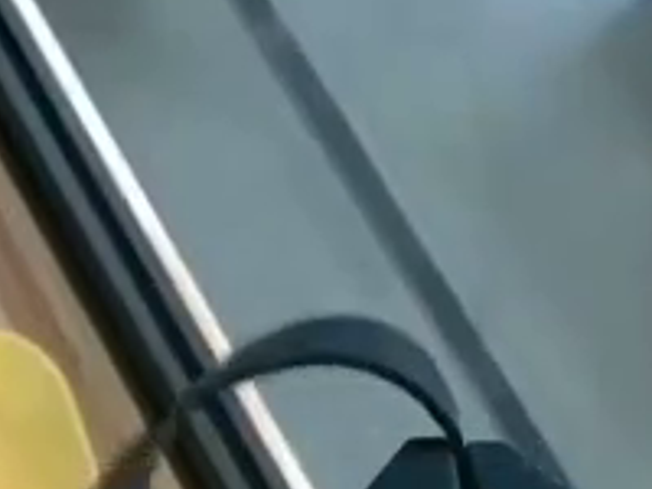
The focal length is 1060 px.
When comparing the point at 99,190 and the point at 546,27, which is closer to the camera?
the point at 99,190

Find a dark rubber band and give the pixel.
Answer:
[291,356]

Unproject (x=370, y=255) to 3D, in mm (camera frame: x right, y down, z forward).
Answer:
(73, 21, 1702)

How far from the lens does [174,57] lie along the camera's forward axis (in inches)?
66.31

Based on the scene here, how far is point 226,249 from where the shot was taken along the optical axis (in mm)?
1540

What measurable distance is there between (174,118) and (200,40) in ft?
0.612

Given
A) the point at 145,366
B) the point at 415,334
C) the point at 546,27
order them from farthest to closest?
1. the point at 546,27
2. the point at 415,334
3. the point at 145,366

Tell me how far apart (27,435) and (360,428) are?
4.300ft

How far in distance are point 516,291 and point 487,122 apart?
386mm

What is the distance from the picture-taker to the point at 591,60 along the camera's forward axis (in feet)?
7.979

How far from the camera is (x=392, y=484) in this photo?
0.092 metres

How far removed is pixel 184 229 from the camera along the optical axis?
4.957 feet

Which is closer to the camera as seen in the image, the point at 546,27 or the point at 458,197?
the point at 458,197

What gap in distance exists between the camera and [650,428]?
187.6 centimetres

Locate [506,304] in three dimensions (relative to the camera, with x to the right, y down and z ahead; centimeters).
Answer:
(31.7, 10.7, 183.3)

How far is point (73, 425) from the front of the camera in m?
0.222

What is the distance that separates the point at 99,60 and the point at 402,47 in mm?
664

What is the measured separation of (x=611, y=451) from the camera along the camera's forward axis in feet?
5.851
